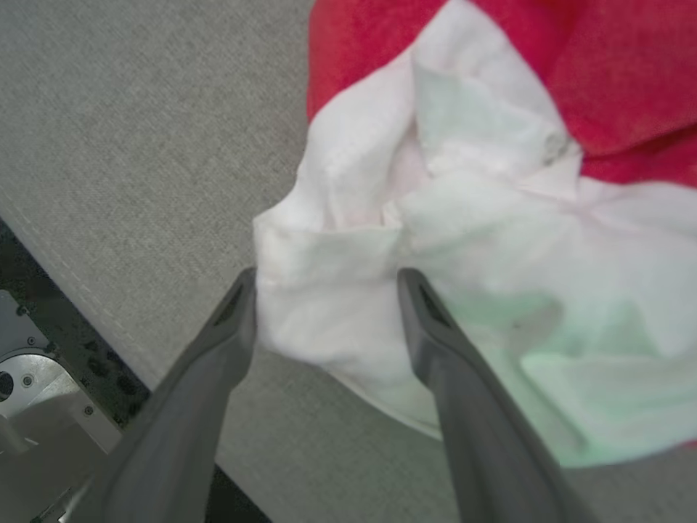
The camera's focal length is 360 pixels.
I want to know how far the spot at <268, 456> is from the camera. Answer: 14 cm.
What depth does the camera see the spot at <249, 417> at? Answer: 14 cm.
The spot at <293, 461> is how far from the camera? Answer: 14 cm.
Compute the depth of the spot at <693, 489> in camera coordinates. Answer: 13 cm.
How far back from the lens is the spot at <250, 248>? Answer: 13 cm.
So how far away from us is the spot at <154, 106> in this picture? Answer: 13 cm.
The spot at <354, 490> is how far from the camera? Answer: 14 cm.
